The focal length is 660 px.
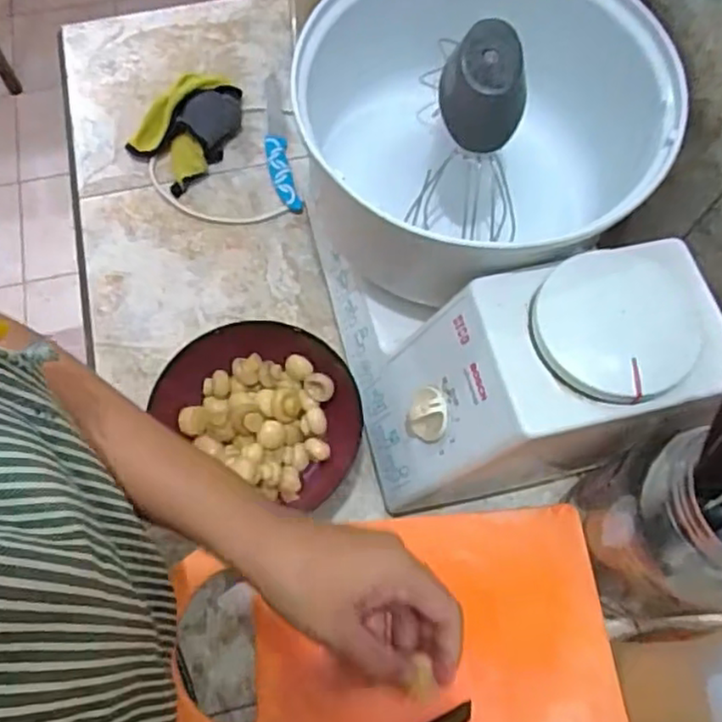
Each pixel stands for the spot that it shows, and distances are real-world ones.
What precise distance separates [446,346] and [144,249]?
13.64 inches

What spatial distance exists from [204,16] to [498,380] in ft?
1.979

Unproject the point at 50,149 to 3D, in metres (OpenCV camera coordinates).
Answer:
(-0.796, -0.541, 1.652)

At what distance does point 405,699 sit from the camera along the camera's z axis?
0.431 m

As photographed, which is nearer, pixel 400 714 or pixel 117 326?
pixel 400 714

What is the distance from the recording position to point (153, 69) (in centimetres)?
74.2

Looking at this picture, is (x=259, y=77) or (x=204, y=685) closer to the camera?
(x=204, y=685)

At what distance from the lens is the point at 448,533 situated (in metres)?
0.469

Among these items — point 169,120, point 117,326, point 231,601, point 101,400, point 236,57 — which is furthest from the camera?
point 236,57

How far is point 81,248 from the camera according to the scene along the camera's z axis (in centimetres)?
65.0

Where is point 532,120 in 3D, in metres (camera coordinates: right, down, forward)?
(0.143, -0.202, 0.564)

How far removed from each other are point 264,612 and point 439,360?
212mm

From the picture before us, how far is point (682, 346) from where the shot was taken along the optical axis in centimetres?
41.4

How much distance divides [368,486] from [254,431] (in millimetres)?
114

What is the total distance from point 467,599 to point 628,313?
0.215 m

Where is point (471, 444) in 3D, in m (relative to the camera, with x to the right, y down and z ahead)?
(0.074, 0.057, 0.451)

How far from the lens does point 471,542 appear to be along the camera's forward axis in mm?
466

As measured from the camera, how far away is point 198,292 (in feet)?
2.079

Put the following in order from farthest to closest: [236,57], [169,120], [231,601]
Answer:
[236,57] > [169,120] > [231,601]

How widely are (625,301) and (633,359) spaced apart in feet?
0.119

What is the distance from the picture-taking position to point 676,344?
0.414 metres

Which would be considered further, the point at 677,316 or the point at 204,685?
the point at 204,685

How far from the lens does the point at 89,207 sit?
66.6 cm
